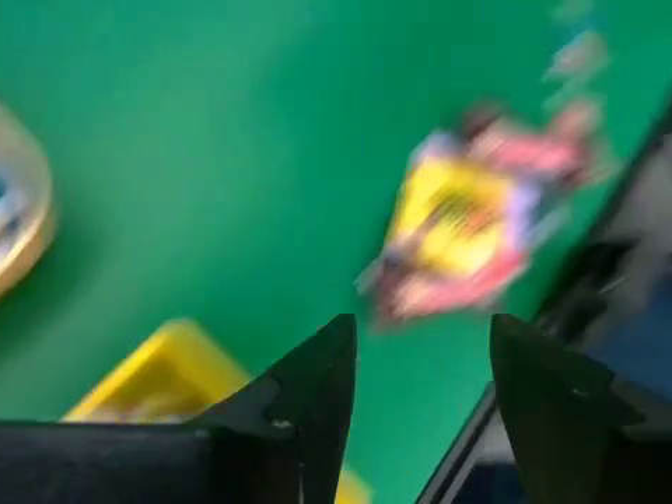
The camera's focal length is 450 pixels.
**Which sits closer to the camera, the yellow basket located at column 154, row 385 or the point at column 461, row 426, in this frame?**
the yellow basket located at column 154, row 385

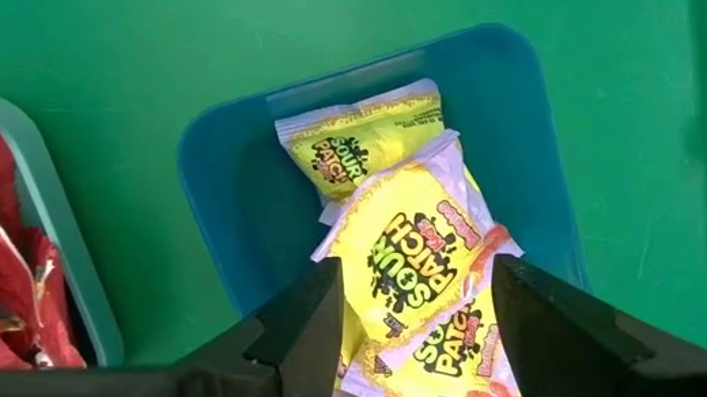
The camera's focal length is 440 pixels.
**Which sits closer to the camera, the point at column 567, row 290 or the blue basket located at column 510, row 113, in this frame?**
the point at column 567, row 290

